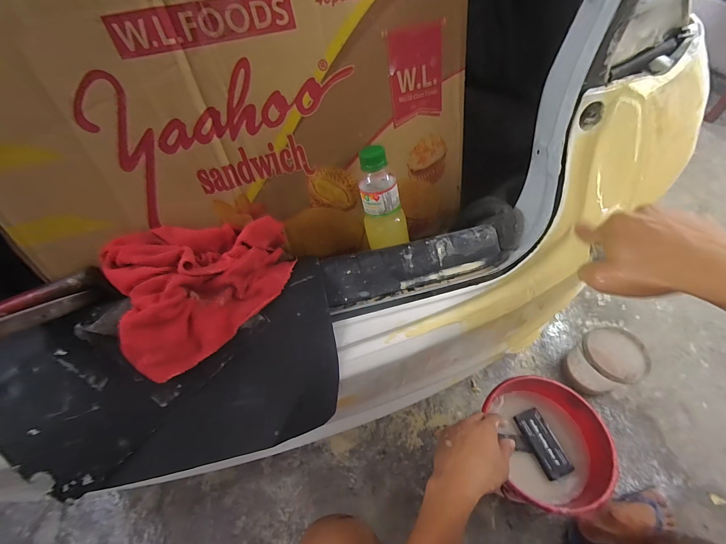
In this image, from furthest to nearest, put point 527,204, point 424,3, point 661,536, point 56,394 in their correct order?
1. point 661,536
2. point 527,204
3. point 424,3
4. point 56,394

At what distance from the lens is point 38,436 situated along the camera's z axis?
0.974 feet

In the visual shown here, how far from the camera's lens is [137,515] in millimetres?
853

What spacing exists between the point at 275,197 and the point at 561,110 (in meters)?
0.343

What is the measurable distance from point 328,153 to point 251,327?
21.5 centimetres

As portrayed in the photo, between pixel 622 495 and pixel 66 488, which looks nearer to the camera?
pixel 66 488

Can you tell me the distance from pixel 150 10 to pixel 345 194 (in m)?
0.240

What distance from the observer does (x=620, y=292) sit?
0.287m

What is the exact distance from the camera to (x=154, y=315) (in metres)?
0.287

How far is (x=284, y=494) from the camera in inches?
33.74

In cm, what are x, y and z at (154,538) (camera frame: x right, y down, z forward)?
(-54.0, 69.2, 82.7)

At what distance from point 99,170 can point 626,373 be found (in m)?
1.289

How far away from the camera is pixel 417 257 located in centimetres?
37.4

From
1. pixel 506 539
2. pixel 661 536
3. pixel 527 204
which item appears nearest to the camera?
pixel 527 204

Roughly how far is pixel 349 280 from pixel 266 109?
19.8 cm

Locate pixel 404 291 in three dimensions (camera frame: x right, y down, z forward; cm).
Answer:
(4.8, 2.2, 37.2)

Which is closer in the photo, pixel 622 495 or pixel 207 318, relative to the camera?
pixel 207 318

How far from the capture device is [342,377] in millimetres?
341

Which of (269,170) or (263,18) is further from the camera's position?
(269,170)

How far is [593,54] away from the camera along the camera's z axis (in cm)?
31.7

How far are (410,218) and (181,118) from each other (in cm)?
30.8

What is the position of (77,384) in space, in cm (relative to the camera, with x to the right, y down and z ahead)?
(-27.8, 11.0, 31.0)

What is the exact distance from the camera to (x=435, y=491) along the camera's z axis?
0.373 metres
